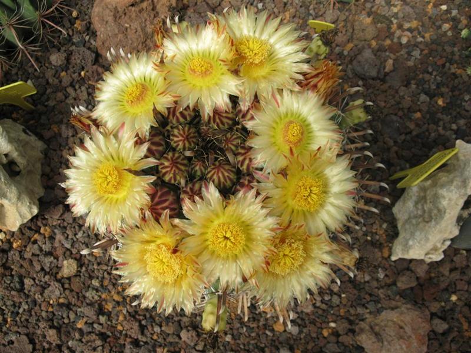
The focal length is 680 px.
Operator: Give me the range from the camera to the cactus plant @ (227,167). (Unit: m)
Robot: 0.444 metres, roughly.
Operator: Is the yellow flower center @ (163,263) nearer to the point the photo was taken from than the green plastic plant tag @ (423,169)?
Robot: yes
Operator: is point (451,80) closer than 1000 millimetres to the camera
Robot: yes
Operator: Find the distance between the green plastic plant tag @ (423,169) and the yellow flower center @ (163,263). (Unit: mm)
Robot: My estimate is 234 millimetres.
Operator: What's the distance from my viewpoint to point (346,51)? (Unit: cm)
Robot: It's about 68.6 centimetres away.
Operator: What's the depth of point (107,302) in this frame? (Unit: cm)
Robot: About 65.4 centimetres from the camera.
